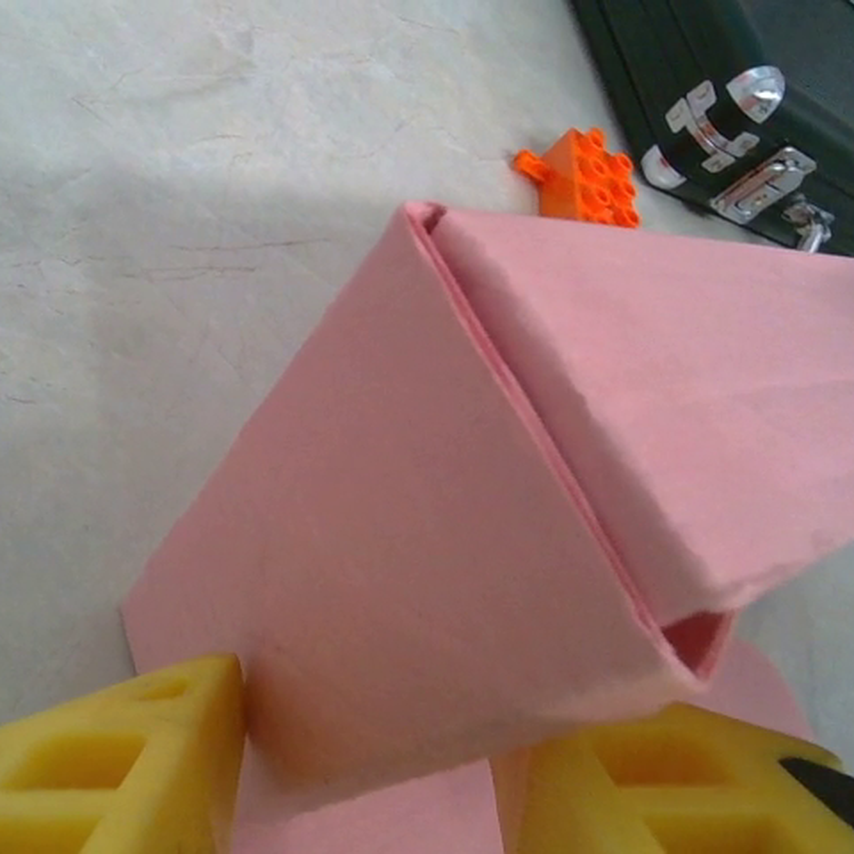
### Quick one, camera's view: which side of the orange toy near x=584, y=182 is closer to the gripper, right or left?
Left

### Which half of the photo would a careless crop have to discard to lose the orange toy, right or left?
Right

